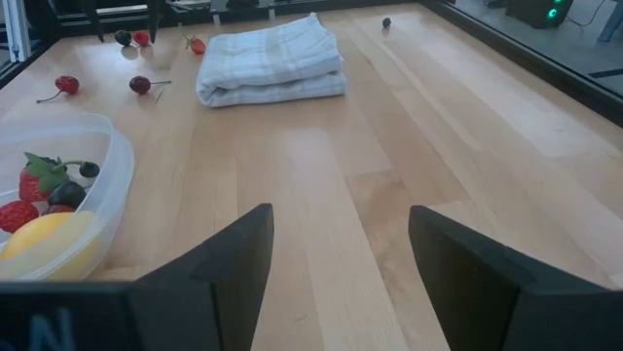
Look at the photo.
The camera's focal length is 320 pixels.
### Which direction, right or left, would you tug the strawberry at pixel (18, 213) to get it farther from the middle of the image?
left

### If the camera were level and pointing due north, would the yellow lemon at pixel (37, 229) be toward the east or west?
west

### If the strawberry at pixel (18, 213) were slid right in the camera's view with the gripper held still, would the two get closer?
yes

